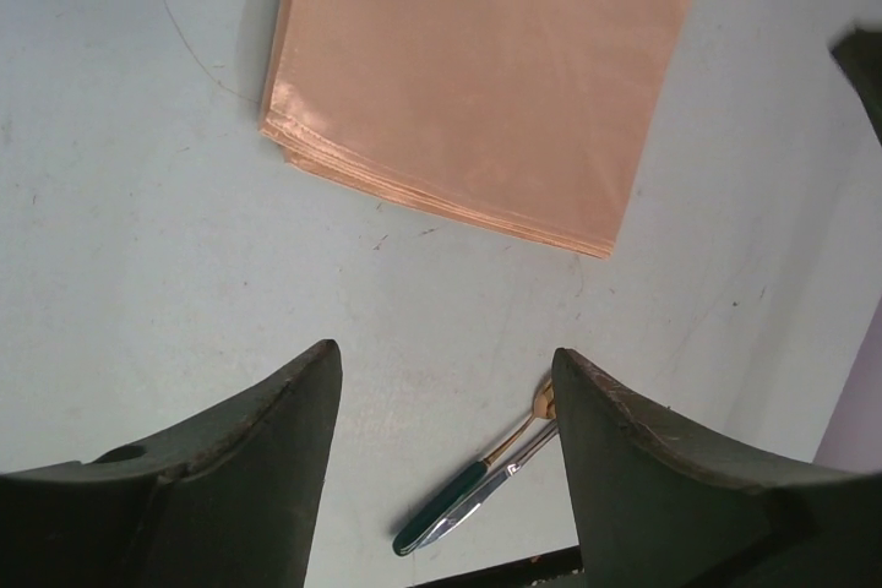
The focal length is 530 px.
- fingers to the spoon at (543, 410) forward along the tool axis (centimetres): 11
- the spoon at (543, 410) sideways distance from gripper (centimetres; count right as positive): 7
